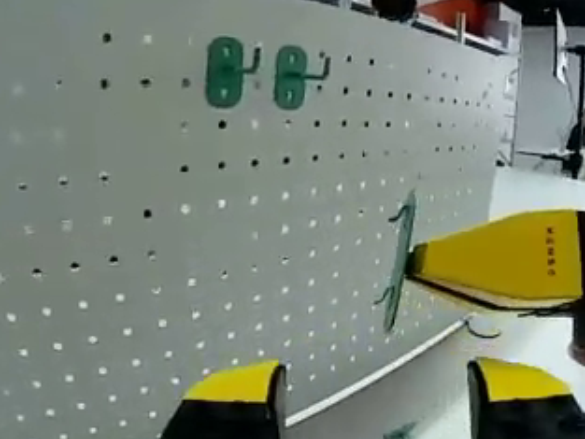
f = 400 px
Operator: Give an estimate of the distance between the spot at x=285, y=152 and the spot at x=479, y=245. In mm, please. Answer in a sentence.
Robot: The Euclidean distance from the spot at x=285, y=152 to the spot at x=479, y=245 measures 196 millimeters.
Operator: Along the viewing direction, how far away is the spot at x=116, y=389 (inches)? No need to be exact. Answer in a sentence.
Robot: The distance from the camera to the spot at x=116, y=389 is 10 inches.
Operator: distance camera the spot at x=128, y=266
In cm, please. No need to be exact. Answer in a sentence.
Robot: The distance from the camera to the spot at x=128, y=266 is 24 centimeters.
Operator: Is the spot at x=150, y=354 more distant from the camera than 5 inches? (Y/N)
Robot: Y
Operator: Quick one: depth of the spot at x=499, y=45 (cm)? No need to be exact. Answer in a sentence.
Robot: The spot at x=499, y=45 appears at a camera distance of 383 centimeters.
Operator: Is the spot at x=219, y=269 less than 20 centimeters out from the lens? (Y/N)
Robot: N
